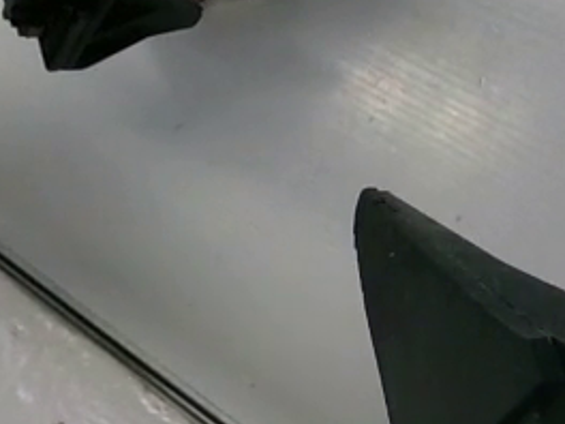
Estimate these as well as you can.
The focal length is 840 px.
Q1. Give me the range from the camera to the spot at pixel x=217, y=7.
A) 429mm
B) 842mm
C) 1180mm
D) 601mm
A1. A

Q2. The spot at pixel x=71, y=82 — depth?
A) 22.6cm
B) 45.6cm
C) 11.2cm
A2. B

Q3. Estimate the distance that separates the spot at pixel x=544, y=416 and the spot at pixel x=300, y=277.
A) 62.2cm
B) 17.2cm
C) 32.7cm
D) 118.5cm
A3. C

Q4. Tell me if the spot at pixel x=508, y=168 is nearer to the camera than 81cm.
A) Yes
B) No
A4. A

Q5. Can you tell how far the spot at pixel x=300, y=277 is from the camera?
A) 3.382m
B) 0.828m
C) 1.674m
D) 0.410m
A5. D

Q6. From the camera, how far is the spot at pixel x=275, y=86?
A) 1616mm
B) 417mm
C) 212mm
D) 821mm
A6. B

